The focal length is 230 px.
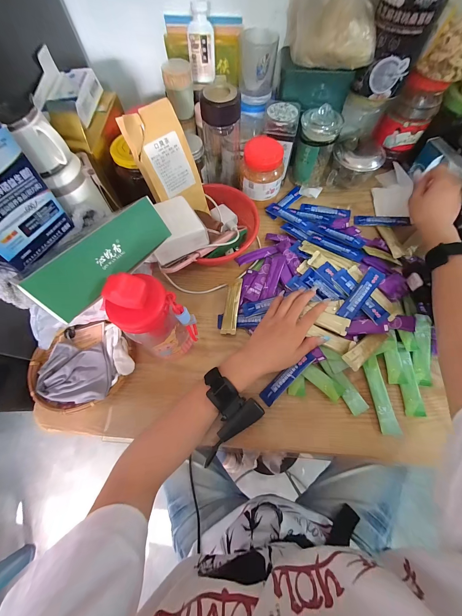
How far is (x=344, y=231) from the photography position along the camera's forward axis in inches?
17.75

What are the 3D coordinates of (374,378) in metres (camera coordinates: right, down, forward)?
(0.225, 0.111, 0.360)

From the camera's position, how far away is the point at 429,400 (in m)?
0.353

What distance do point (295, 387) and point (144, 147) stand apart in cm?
42.9

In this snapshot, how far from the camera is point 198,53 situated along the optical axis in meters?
0.412

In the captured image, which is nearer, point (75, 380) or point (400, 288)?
point (75, 380)

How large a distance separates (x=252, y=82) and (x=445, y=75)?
0.333 meters

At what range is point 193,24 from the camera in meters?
0.388

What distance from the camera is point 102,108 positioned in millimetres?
403

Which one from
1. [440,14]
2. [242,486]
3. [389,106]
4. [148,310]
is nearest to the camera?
[148,310]

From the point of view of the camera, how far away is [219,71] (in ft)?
1.481

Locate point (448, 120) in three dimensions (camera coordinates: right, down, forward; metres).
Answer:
(0.439, -0.378, 0.462)

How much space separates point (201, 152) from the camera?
0.423 metres

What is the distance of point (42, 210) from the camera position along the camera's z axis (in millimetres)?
299

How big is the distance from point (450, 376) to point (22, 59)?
0.778 meters

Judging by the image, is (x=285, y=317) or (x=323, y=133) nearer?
(x=285, y=317)

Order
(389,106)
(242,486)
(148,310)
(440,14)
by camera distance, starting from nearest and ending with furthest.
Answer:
(148,310), (440,14), (389,106), (242,486)

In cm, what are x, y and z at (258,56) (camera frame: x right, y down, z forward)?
(5.1, -46.4, 42.4)

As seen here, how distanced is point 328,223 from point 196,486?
618mm

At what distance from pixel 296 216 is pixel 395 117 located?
28.0 centimetres

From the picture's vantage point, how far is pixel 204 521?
1.502 ft

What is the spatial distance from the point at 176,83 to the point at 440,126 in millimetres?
529

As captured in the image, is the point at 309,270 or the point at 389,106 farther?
the point at 389,106
